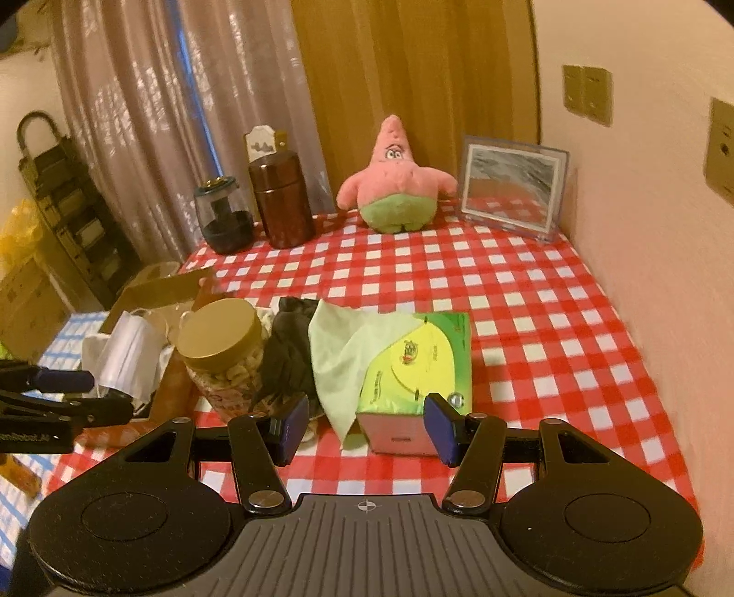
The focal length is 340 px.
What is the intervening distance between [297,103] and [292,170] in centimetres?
102.6

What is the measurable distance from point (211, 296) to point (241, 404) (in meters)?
0.30

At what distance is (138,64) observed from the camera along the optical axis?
1132 millimetres

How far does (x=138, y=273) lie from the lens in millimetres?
2045

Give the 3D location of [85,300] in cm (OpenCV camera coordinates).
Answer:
(-175.5, -11.1, 161.2)

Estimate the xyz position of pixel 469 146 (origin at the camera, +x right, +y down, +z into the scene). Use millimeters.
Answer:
(205, -338, 596)

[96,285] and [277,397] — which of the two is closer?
[277,397]

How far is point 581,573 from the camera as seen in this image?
0.03 m

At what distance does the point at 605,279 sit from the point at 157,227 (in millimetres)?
2270

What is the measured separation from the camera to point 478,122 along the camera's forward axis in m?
0.64

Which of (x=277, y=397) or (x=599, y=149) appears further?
(x=599, y=149)

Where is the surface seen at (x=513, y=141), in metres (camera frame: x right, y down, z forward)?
(0.273, -0.327, 0.534)

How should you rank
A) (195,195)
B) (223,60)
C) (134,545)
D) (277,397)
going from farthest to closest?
(223,60) > (195,195) > (277,397) > (134,545)

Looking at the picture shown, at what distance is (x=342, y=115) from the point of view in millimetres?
659

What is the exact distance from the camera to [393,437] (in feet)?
0.99

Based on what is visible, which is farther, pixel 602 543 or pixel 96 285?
pixel 96 285

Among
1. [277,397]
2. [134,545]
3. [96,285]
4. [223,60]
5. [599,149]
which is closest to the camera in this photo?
[134,545]

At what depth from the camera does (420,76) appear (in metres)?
0.58

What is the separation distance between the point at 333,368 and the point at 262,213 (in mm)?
469

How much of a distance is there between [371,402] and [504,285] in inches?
12.78

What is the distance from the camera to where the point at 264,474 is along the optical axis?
0.214 feet

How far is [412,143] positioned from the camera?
69.0 cm

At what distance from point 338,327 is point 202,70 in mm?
1663
